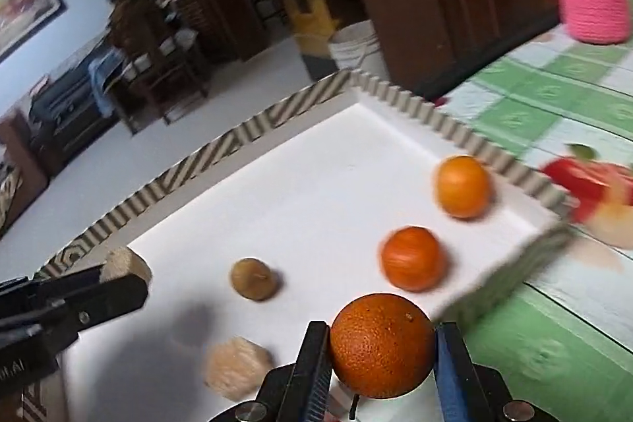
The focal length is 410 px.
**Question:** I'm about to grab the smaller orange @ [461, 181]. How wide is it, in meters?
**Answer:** 0.032 m

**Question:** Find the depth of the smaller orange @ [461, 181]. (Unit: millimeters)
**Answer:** 212 mm

